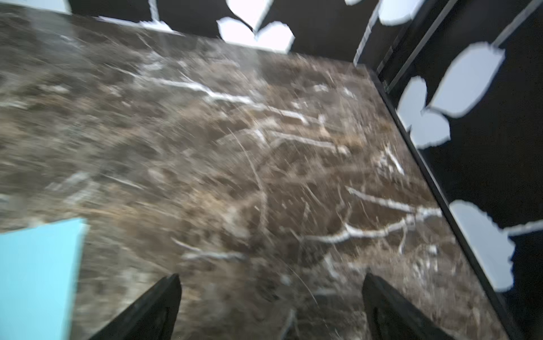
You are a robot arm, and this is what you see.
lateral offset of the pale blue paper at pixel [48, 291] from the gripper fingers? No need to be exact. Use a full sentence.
The sideways correction needed to align the end effector with the pale blue paper is 15 cm left.

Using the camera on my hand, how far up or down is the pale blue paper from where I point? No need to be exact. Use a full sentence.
On the wrist cam picture, the pale blue paper is away from where the fingers aim, vertically, by 4 cm down.

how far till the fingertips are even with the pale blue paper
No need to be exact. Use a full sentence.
To be level with the pale blue paper, the gripper must still advance 2 cm.

